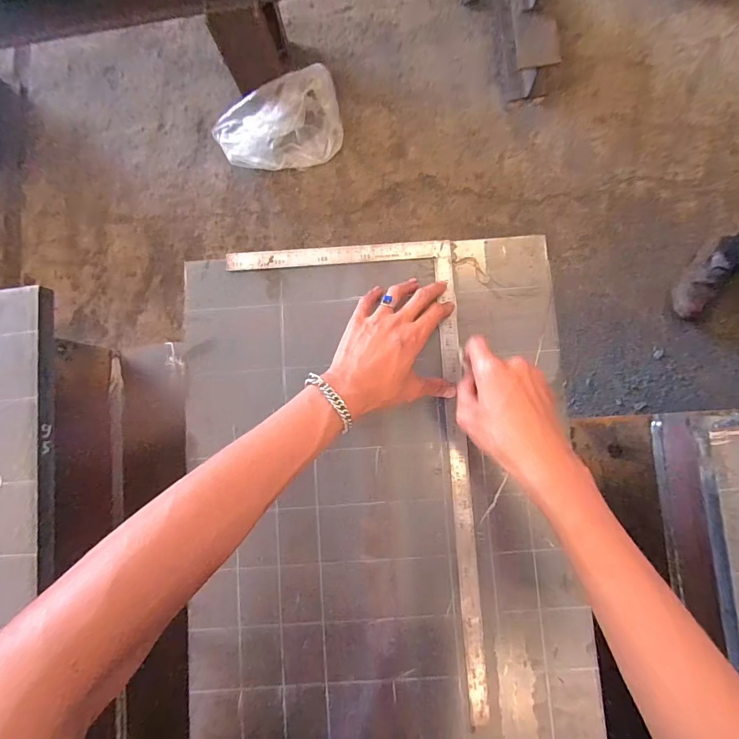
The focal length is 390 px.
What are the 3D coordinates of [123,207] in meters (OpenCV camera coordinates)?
(-0.834, -0.547, 1.329)

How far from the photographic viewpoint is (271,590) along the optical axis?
420 mm

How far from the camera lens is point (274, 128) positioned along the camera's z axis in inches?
49.44

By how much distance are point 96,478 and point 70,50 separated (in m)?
1.497

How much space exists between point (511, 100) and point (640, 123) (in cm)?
40.6

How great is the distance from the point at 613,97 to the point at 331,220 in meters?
0.967

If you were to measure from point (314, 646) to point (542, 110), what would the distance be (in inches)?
60.78

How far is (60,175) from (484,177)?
1473 mm

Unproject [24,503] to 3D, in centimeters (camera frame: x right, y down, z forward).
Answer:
(-39.0, 15.1, 44.4)

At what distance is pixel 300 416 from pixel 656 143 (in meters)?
1.538

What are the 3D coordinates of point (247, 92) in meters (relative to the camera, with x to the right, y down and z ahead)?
(-0.385, -0.871, 1.235)

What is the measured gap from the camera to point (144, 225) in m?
1.317

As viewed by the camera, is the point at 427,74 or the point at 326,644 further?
the point at 427,74

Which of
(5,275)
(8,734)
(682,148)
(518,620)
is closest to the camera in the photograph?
(8,734)

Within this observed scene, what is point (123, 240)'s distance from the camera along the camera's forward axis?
4.301ft

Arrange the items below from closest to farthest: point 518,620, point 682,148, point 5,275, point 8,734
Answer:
1. point 8,734
2. point 518,620
3. point 682,148
4. point 5,275

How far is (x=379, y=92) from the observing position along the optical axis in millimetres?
1310

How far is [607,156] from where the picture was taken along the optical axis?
49.74 inches

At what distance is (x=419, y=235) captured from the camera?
126.9 centimetres

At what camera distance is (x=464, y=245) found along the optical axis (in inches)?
17.98

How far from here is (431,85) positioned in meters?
1.283

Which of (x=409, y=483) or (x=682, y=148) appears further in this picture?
(x=682, y=148)

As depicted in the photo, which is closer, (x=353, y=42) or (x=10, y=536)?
(x=10, y=536)
